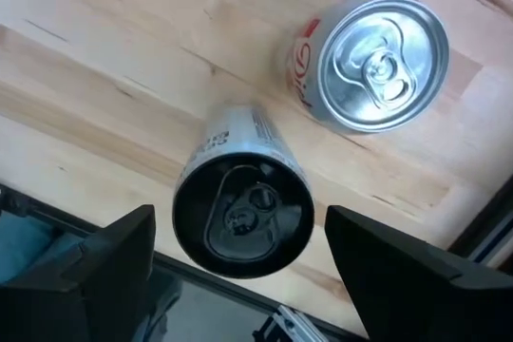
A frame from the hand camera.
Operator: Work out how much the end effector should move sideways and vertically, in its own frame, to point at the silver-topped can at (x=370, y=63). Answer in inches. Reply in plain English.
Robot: The in-plane displacement from the gripper axis to the silver-topped can at (x=370, y=63) amounts to 2.0 inches to the right and 2.0 inches up.
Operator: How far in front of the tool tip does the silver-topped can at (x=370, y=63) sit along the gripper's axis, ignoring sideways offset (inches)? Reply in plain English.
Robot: About 1.5 inches, forward only.
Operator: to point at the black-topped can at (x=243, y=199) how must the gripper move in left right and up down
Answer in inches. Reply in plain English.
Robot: Move 0.1 inches to the left and 0.3 inches up.
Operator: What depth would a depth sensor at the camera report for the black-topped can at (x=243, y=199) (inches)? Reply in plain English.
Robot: I'd estimate 4.3 inches.
